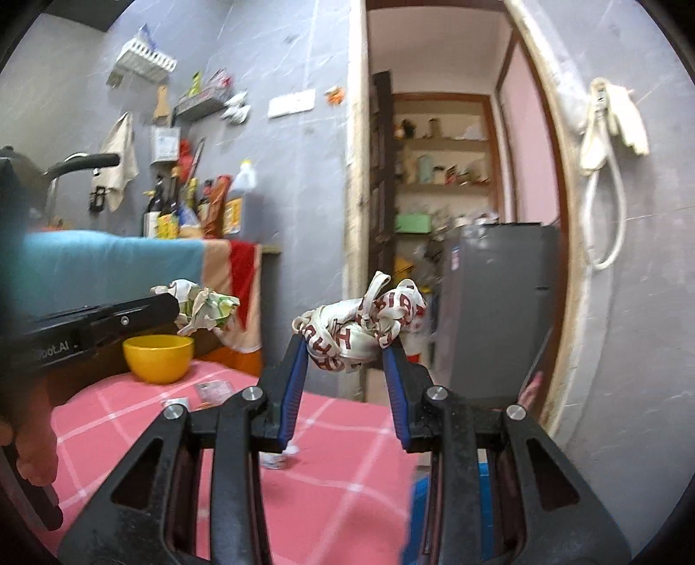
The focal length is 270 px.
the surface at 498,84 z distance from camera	133.2cm
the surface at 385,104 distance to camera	145.1cm
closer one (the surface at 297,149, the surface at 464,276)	The surface at 297,149
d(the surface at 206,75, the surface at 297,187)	85.2cm
